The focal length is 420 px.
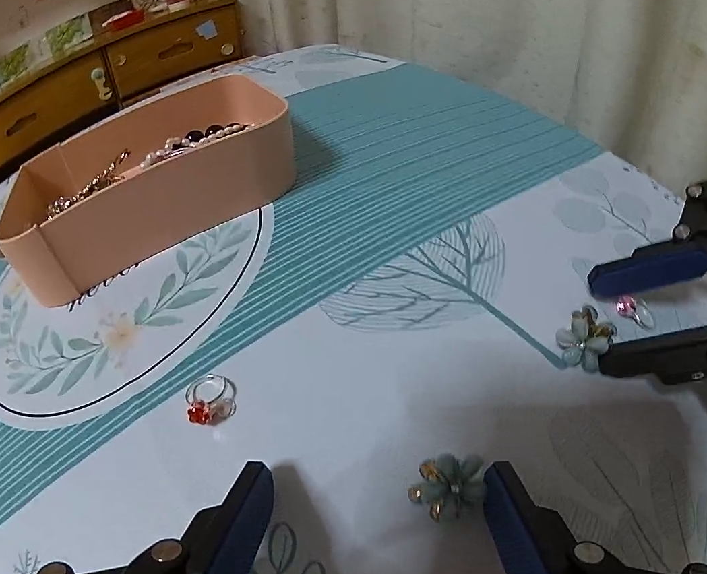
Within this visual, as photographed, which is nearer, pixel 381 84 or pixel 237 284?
pixel 237 284

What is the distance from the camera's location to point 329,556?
0.10 meters

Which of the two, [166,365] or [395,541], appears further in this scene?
[166,365]

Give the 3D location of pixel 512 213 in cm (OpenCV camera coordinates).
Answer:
(8.4, -4.2, 20.9)

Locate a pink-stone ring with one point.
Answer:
(631, 308)

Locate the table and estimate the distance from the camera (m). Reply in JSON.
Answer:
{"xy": [443, 381], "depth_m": 0.141}

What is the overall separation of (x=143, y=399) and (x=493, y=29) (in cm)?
50.2

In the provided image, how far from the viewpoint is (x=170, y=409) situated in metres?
0.14

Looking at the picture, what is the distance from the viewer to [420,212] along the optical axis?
0.21 m

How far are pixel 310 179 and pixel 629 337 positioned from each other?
7.37 inches

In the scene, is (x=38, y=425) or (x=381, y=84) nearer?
(x=38, y=425)

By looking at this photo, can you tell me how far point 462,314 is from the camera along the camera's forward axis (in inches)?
6.36

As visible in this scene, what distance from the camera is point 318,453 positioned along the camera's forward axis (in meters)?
0.12

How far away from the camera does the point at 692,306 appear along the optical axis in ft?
0.53

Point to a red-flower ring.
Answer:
(211, 399)

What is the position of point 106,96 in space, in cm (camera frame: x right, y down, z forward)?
(-60.4, -50.3, 81.9)

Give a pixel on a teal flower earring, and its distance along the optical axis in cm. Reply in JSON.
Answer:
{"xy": [447, 489], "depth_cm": 11.0}

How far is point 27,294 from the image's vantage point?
7.71 inches

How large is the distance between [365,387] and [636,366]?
0.10 metres

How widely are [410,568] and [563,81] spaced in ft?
1.55

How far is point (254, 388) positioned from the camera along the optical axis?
14.3cm

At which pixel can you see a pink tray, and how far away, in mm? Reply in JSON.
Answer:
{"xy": [187, 199], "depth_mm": 194}
